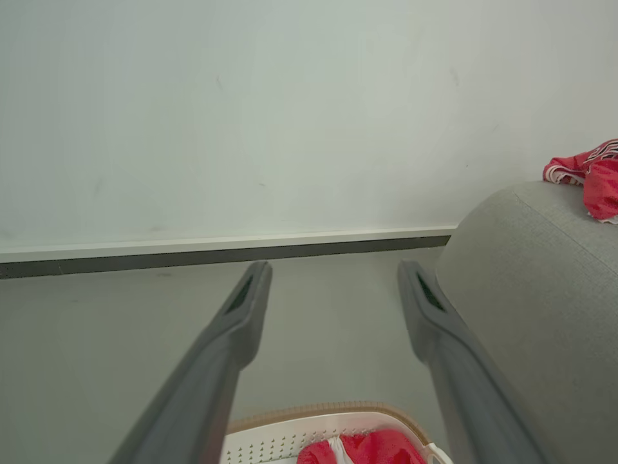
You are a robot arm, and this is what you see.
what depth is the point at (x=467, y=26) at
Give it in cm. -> About 54.5 cm
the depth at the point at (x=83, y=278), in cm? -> About 63.8 cm
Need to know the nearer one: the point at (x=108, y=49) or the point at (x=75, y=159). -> The point at (x=108, y=49)
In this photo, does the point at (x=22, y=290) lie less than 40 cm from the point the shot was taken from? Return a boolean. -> False
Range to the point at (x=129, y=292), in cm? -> About 62.9 cm
